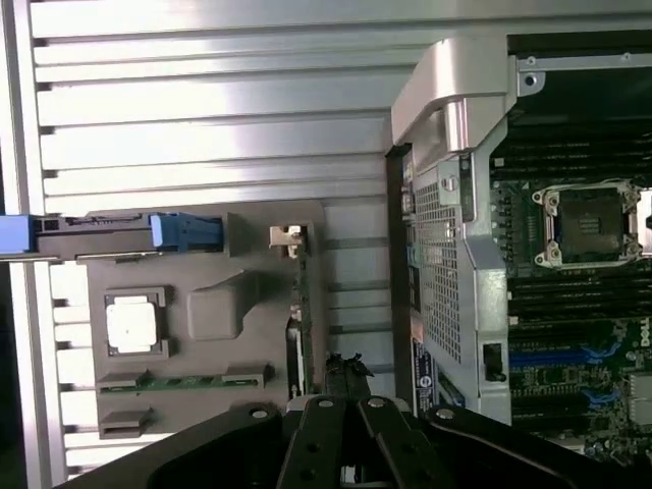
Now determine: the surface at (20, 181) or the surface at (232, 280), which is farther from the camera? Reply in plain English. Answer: It's the surface at (20, 181).
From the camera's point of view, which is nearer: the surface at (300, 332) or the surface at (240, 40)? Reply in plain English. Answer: That would be the surface at (300, 332).
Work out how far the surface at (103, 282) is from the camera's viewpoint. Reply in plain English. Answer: The surface at (103, 282) sits about 36.4 cm away.
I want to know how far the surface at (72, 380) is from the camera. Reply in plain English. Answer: 37.5 cm, roughly.
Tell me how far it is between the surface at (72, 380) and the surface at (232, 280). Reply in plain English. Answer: Around 22.3 cm.
